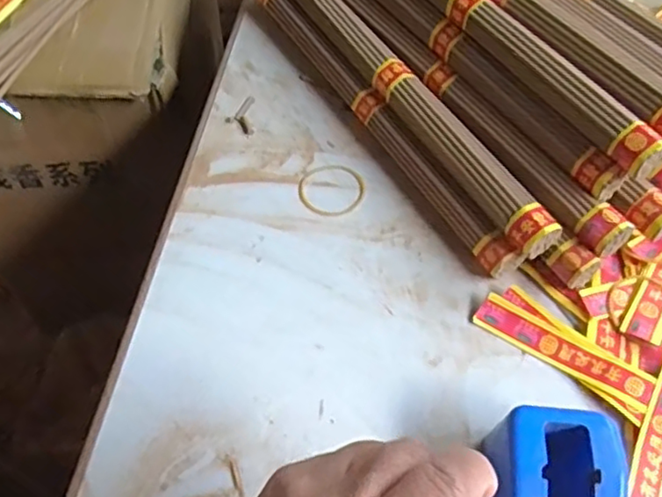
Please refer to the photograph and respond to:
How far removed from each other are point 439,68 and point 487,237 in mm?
130

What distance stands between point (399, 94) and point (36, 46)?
32.9 cm

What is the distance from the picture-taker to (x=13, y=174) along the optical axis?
1.978 feet

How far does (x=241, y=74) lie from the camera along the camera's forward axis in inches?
19.32

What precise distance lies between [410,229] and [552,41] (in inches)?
5.97

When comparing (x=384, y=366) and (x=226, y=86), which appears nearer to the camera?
(x=384, y=366)

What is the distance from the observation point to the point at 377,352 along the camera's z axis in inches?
14.35

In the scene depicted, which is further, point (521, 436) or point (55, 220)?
point (55, 220)

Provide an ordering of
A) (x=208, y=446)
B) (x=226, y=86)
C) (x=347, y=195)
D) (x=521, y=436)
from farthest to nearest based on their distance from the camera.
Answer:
(x=226, y=86) > (x=347, y=195) > (x=208, y=446) > (x=521, y=436)

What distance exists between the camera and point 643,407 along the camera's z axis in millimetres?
339

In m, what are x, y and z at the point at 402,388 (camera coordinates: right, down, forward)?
(0.041, 0.079, 0.352)

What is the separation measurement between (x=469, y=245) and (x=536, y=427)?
0.437ft

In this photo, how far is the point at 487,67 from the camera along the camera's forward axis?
16.41 inches

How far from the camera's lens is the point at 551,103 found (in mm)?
390

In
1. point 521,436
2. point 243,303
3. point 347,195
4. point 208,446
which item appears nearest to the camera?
point 521,436

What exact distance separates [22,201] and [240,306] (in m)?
0.373

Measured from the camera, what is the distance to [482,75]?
0.419 m

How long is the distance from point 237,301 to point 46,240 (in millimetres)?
381

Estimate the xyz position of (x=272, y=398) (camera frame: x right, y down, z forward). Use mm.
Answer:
(-33, 84, 348)

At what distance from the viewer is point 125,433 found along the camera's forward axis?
333 mm

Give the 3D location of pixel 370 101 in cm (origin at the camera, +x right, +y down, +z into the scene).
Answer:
(2.8, -10.5, 44.3)

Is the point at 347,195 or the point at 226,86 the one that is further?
the point at 226,86

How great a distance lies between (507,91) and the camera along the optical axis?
409mm
